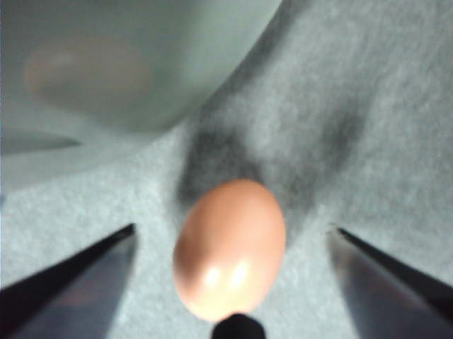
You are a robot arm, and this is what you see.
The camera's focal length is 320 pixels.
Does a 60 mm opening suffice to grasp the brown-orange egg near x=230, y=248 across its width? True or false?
True
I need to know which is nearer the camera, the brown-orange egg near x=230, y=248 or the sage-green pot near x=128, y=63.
The sage-green pot
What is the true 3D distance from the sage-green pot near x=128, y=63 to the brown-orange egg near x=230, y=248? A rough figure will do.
3 in
